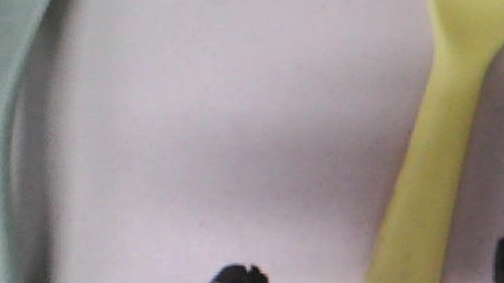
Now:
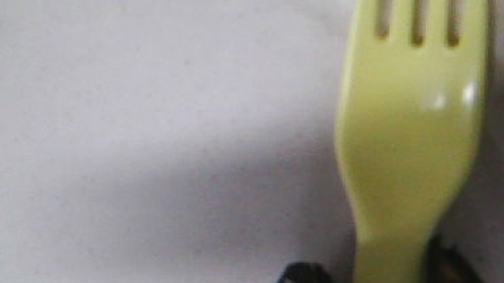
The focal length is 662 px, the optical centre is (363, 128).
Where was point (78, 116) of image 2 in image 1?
out of view
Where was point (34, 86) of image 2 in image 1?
out of view
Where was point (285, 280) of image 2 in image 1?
on the gripper
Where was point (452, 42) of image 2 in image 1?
out of view
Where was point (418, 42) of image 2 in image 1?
out of view
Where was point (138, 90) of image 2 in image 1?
out of view
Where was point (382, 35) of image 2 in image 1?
out of view
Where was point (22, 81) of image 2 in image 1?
out of view
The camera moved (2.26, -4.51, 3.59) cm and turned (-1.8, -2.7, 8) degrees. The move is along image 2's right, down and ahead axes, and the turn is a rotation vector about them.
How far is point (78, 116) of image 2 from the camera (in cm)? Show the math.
Same point in image 1: out of view, so can't triangulate
Depth ≈ 13.1 cm
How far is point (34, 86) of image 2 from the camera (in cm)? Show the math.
Same point in image 1: out of view, so can't triangulate
Depth ≈ 13.1 cm
